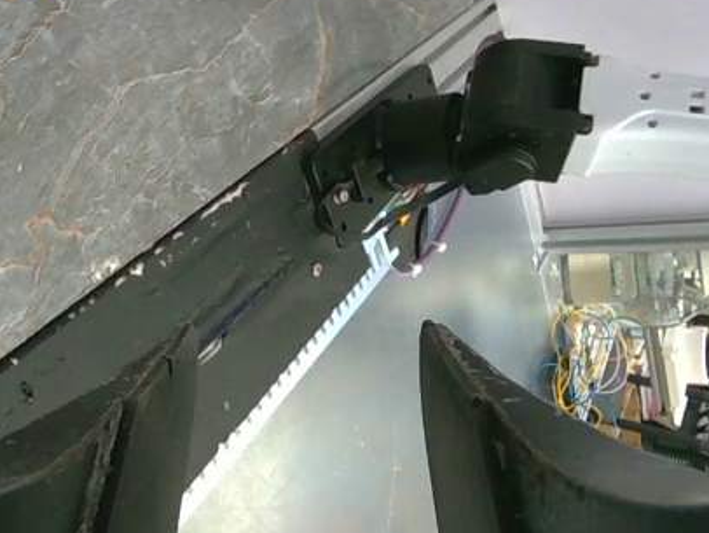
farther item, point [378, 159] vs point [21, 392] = point [378, 159]
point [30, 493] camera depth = 63 mm
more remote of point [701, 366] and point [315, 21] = point [701, 366]
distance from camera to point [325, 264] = 456 mm
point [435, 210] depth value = 591 mm
